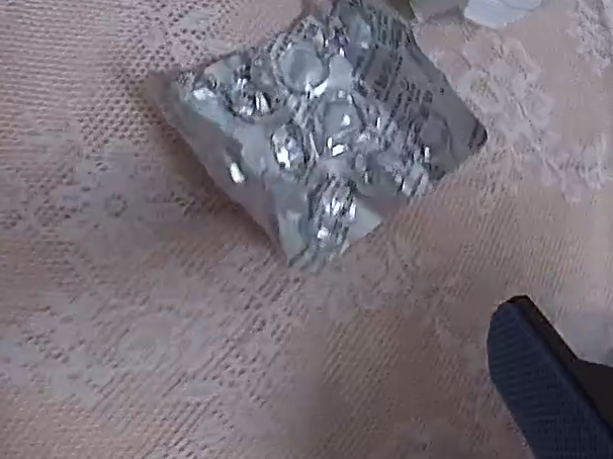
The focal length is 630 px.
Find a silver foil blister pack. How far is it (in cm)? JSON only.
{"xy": [328, 124], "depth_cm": 20.0}
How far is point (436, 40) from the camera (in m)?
0.224
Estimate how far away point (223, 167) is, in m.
0.184
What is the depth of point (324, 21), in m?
0.208
